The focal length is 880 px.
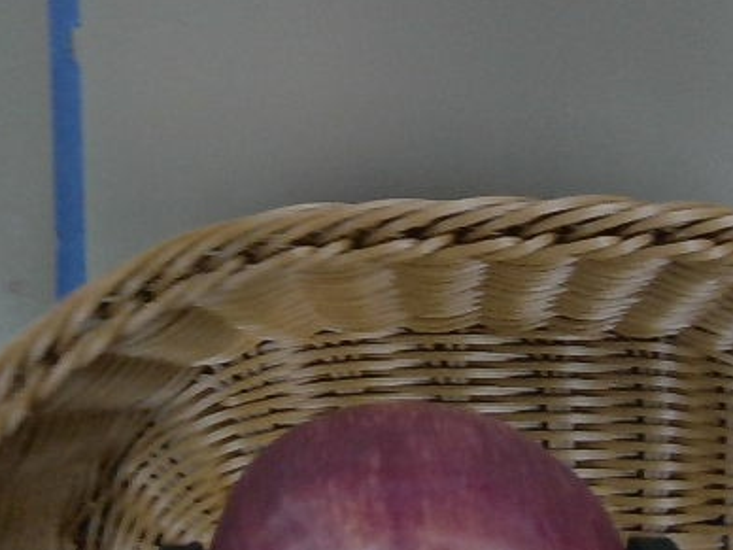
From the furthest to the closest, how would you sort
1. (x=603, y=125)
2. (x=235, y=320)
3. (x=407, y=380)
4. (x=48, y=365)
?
1. (x=603, y=125)
2. (x=407, y=380)
3. (x=235, y=320)
4. (x=48, y=365)

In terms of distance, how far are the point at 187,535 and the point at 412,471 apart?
153 millimetres

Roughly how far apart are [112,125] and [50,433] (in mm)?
108

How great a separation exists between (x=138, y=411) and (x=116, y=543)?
4.3 cm

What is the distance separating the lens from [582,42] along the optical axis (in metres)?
0.299

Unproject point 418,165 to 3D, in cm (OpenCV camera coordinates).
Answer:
(1.7, -3.7, 29.6)

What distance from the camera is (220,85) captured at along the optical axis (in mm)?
292

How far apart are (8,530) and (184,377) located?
6.4 centimetres

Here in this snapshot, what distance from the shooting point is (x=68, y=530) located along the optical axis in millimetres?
266

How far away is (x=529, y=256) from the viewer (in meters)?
0.226

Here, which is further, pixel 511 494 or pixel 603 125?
pixel 603 125

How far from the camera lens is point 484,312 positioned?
26.7 centimetres

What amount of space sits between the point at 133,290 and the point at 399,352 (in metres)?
0.094

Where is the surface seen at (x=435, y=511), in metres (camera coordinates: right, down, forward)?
(0.011, 0.036, 0.136)

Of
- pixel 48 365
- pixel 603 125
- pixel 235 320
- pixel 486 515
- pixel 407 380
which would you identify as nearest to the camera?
pixel 486 515

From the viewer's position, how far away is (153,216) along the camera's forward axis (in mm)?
290

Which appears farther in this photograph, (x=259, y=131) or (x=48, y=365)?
(x=259, y=131)

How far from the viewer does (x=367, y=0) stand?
29.5 centimetres

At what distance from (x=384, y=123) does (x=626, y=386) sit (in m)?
0.117

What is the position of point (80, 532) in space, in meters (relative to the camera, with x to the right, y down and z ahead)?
(-0.088, 0.079, 0.268)

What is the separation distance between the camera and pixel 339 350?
0.275 metres

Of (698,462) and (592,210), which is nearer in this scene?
(592,210)

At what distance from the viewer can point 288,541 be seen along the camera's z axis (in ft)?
0.449
